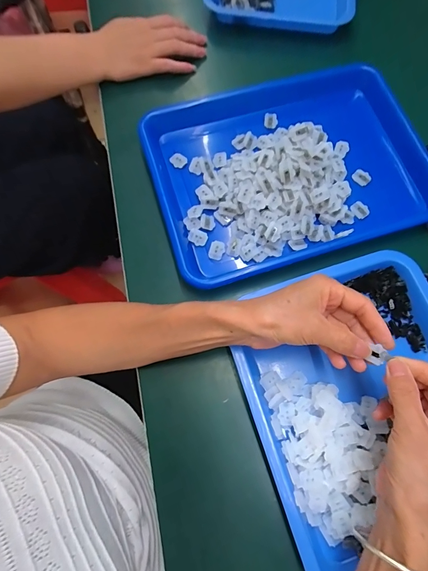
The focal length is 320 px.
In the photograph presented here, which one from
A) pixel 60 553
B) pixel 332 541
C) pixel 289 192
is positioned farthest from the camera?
pixel 289 192

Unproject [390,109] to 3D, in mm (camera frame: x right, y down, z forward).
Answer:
(233, -229, 410)

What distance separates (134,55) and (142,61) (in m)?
0.011

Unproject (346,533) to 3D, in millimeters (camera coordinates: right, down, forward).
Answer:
(120, 223, 269)

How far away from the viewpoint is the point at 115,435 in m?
0.408

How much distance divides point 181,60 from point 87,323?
385 mm

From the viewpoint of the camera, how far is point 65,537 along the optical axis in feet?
0.776

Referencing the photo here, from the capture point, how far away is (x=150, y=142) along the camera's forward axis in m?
0.431

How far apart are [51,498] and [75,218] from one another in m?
0.500

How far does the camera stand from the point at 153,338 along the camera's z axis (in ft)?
1.002

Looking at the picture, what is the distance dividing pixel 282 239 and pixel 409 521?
0.279m

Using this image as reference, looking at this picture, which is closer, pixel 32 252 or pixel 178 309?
pixel 178 309

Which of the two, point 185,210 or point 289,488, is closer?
point 289,488

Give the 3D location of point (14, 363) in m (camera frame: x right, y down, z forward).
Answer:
(-0.171, 0.069, 0.300)

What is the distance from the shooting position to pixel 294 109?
1.477 ft

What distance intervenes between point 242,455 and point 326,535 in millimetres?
102

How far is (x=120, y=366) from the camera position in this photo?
0.329m

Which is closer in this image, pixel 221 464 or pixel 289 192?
pixel 221 464

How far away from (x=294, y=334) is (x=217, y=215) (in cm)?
19.1

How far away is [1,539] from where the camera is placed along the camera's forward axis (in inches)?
8.23

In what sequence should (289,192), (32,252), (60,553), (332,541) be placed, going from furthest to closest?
(32,252), (289,192), (332,541), (60,553)

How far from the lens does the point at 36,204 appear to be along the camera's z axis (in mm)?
622

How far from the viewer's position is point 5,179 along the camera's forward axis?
2.110 feet
